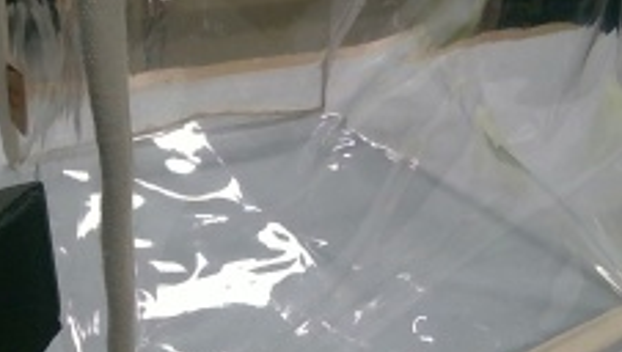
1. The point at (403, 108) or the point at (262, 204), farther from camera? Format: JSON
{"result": "point at (403, 108)"}
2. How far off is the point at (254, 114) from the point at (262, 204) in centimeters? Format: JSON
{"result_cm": 12.0}
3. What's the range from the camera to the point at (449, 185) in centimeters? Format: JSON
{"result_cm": 32.3}
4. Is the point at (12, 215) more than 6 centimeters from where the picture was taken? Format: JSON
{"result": true}
